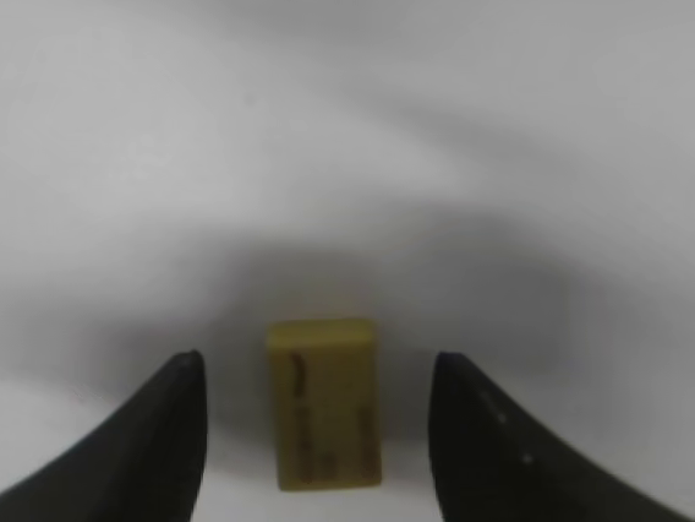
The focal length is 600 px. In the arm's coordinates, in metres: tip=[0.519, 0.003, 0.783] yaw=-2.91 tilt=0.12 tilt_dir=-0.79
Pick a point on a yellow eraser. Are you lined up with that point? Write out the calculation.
Yellow eraser: at (323, 404)
Where the gripper would land: (314, 395)
Error right in the picture ≈ 0.002 m
Error up in the picture ≈ 0.001 m
Picture right, in the arm's axes = (cos(yaw), sin(yaw)) = (cos(-2.91), sin(-2.91)) = (-0.973, -0.230)
Picture up, in the arm's axes = (-sin(yaw), cos(yaw)) = (0.230, -0.973)
Move = error right × picture right + error up × picture up = 0.002 × (-0.973, -0.230) + 0.001 × (0.230, -0.973) = (-0.002, -0.001) m
Target = tip + move = (0.519, 0.003) + (-0.002, -0.001) = (0.517, 0.002) m
Distance to move = √((-0.002)² + (-0.001)²) = 0.002 m
Lined up (within 0.02 m)? 0.002 < 0.02, so yes
